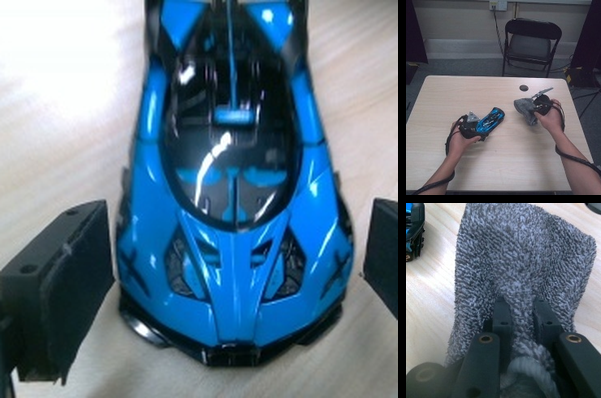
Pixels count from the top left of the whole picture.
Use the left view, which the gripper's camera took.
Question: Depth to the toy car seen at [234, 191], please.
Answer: roughly 9.1 centimeters

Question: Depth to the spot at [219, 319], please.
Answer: roughly 8.2 centimeters

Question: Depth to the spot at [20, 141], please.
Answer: roughly 14.4 centimeters

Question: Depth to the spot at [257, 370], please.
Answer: roughly 10.4 centimeters

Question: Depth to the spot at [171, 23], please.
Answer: roughly 11.6 centimeters

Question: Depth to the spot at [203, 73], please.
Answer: roughly 10.2 centimeters

